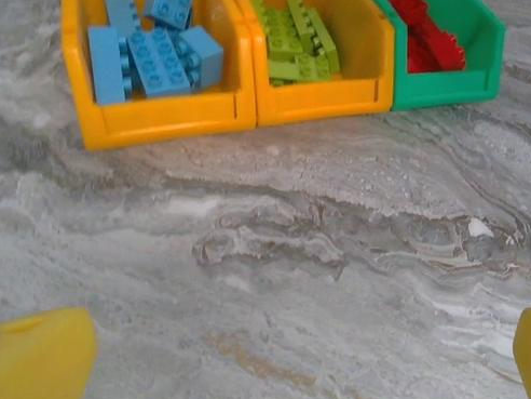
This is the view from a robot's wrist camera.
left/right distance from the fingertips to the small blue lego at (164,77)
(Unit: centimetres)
left by 10.1 centimetres
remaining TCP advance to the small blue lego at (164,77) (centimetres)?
23.6 centimetres
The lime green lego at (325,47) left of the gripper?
no
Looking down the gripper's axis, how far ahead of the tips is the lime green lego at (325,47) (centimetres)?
33.2 centimetres
